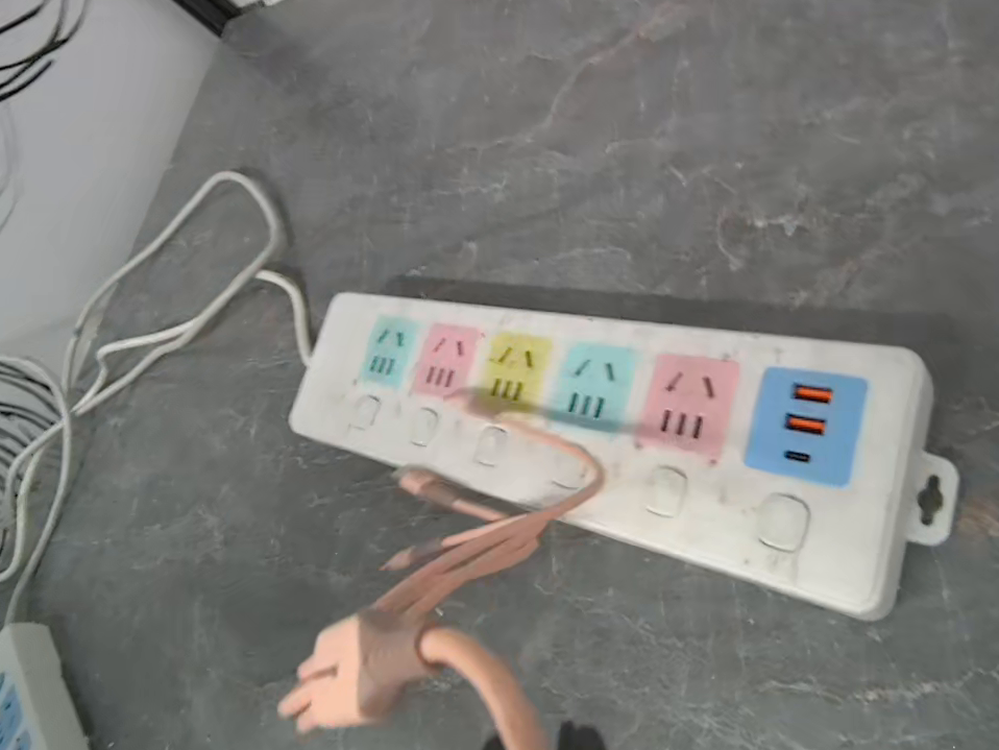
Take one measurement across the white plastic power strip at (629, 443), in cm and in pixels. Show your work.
Actual size ≈ 7.7 cm
Edge pixels: (600, 532), (668, 326)
Size in the image = sqrt((668 - 600)^2 + (532 - 326)^2) = 217 px
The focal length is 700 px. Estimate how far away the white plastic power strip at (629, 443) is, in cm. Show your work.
Distance = focal length * actual size / size in the image = 700 * 7.7 / 217 = 24.8 cm
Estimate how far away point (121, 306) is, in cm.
62.9
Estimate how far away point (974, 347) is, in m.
0.23
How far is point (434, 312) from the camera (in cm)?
34.7
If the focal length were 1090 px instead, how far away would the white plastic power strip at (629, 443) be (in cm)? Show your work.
Distance = focal length * actual size / size in the image = 1090 * 7.7 / 217 = 38.7 cm
